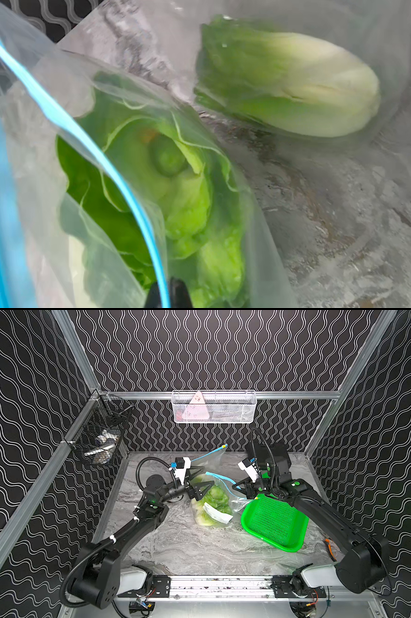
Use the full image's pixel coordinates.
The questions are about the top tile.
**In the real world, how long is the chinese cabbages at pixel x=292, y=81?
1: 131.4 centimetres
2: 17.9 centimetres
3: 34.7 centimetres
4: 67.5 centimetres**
2

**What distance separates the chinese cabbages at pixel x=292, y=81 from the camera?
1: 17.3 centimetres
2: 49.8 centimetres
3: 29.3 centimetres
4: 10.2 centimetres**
3

